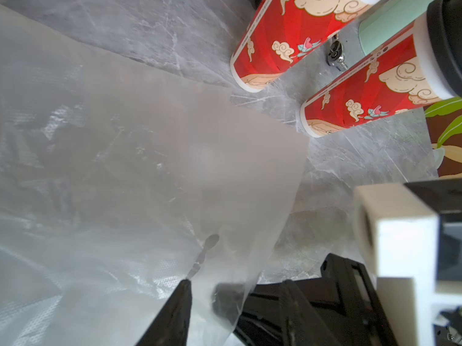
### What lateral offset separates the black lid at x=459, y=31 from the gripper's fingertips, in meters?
right by 0.177 meters

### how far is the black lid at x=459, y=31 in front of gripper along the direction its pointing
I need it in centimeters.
~13.1 centimeters

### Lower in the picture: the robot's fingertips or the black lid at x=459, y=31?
the robot's fingertips

